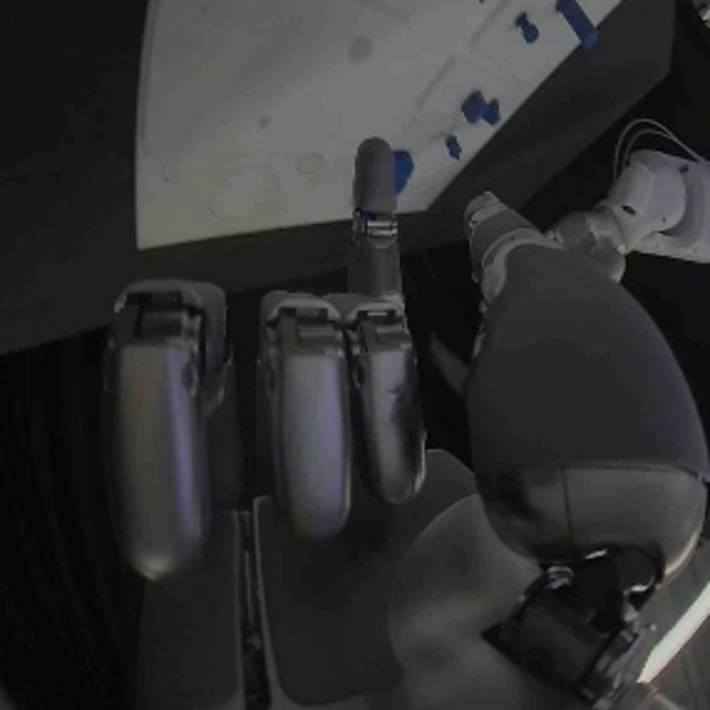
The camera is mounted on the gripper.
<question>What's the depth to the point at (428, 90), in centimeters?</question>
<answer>about 24.1 cm</answer>
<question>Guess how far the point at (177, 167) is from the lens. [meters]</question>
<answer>about 0.209 m</answer>
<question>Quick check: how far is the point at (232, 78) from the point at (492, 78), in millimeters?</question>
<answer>about 238 mm</answer>
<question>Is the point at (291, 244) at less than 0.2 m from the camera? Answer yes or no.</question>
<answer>no</answer>
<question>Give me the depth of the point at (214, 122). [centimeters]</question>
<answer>about 17.5 cm</answer>
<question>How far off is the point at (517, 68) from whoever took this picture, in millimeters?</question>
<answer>about 244 mm</answer>
